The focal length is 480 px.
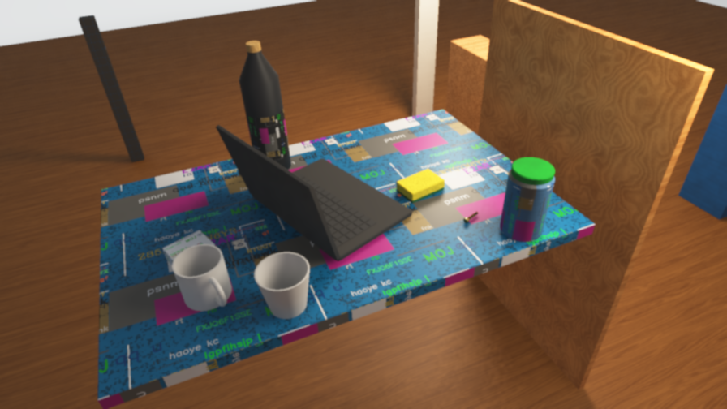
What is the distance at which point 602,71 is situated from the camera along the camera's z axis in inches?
41.74

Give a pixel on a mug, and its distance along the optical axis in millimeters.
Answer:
(204, 285), 815 millimeters

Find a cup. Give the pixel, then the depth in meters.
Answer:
(281, 277), 0.858 meters

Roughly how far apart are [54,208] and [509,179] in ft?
7.243

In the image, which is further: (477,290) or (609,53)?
(477,290)

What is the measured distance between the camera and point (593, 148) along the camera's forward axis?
114.2 centimetres

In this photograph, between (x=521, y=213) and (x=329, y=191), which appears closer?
(x=521, y=213)

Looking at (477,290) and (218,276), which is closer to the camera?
(218,276)

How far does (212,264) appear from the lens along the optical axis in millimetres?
893

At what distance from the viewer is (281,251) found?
966mm

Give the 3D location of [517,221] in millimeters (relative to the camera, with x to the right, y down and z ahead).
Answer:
(296, 32, 932)

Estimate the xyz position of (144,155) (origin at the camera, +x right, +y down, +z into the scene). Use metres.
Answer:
(-1.196, -0.268, 2.641)

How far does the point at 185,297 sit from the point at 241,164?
1.003ft

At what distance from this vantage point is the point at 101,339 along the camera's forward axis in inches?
31.73

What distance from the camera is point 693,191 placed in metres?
2.117

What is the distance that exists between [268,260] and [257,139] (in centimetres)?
40.2

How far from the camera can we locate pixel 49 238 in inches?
82.79

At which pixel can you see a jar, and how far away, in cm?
(526, 199), 89.6 cm

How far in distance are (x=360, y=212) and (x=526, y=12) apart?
2.236 feet

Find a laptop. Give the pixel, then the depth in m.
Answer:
(300, 206), 0.889 m

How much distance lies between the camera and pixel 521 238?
952mm
